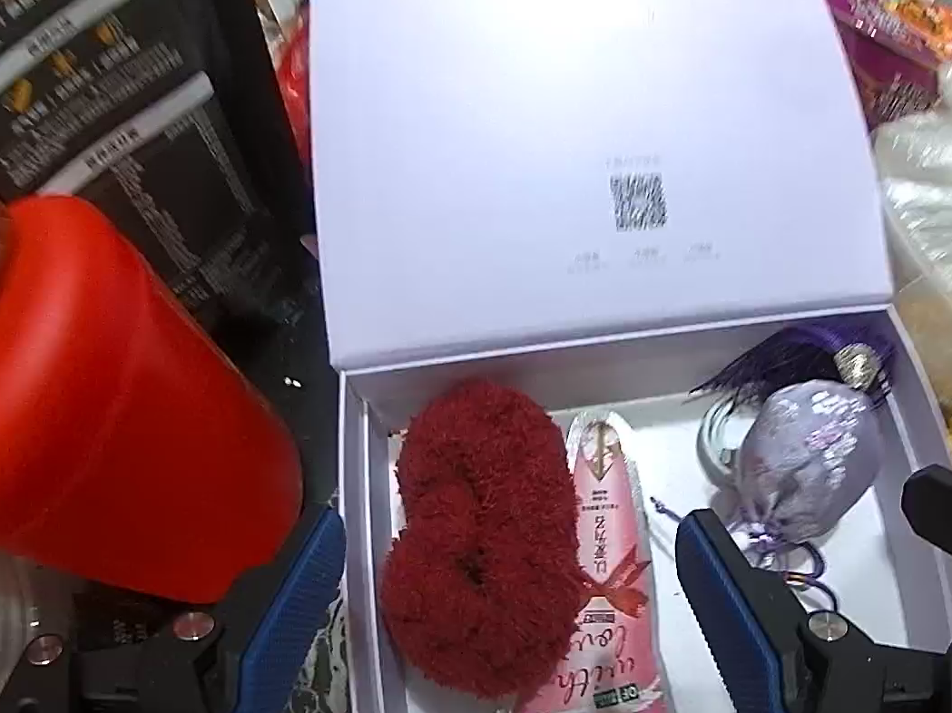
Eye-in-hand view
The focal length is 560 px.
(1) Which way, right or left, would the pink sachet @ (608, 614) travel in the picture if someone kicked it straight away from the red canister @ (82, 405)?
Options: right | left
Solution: right
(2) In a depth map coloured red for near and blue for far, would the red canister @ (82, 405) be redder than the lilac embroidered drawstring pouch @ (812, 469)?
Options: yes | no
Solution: yes
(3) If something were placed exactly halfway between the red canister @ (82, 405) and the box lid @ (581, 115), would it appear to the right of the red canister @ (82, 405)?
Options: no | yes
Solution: yes
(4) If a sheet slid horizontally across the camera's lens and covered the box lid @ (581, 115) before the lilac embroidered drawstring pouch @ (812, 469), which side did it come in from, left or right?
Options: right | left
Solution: left
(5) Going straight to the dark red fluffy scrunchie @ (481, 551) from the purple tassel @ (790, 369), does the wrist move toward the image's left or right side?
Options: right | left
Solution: left
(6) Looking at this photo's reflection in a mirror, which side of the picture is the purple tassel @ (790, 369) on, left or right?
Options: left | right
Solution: left
